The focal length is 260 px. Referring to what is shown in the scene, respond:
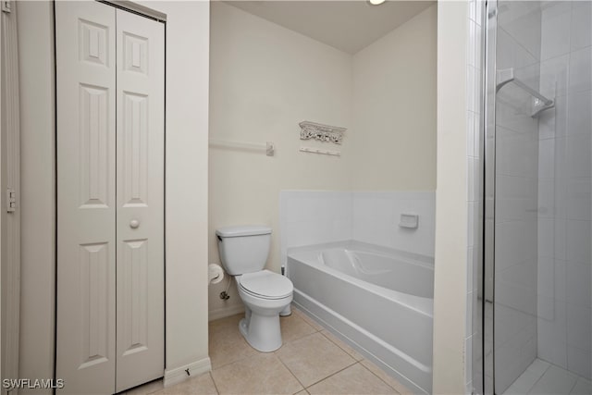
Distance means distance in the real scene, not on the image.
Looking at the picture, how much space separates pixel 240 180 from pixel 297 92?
3.37 ft

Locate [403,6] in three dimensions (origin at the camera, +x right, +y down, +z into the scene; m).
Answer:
(0.87, -1.54, 2.09)

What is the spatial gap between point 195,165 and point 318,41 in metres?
1.95

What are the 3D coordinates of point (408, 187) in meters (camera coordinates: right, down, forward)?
(0.99, -0.09, 2.26)

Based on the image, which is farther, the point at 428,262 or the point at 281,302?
the point at 428,262

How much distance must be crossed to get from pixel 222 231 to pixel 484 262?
1.61m

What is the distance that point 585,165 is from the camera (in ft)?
4.20

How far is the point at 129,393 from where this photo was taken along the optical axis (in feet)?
4.35

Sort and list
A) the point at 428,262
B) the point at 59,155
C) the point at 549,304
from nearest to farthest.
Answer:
the point at 59,155
the point at 549,304
the point at 428,262

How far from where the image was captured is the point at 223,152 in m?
2.09

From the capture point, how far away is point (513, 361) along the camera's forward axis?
1.30 meters

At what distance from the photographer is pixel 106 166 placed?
1248mm

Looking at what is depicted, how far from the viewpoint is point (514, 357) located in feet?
4.29

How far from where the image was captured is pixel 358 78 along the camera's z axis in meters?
2.74

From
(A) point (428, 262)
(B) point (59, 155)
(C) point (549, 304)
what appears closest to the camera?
(B) point (59, 155)

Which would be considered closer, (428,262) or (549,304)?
(549,304)

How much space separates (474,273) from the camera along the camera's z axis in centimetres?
114

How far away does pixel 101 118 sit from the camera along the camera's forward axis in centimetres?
123

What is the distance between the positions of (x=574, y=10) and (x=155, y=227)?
7.91ft

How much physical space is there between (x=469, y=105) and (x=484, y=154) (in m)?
0.22

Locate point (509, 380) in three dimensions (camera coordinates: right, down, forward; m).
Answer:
(1.05, 0.90, 1.27)

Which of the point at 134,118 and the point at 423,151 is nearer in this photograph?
the point at 134,118

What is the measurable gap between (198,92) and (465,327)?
1735 millimetres
